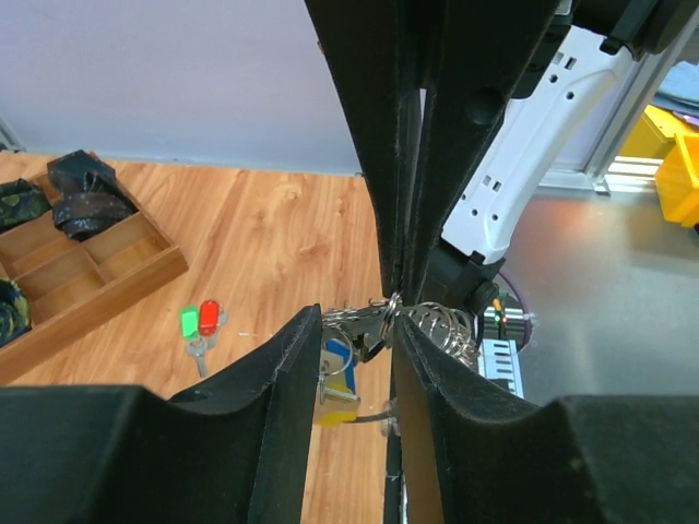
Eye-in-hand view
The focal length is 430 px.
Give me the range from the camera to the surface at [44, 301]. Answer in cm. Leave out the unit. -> 52.9
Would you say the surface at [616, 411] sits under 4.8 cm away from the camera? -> yes
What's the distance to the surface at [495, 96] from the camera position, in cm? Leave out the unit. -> 9.5
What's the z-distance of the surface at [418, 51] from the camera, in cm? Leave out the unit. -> 9.7
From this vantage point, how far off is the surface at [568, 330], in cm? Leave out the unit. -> 52.1
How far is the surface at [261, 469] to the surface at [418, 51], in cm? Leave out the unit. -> 9.1
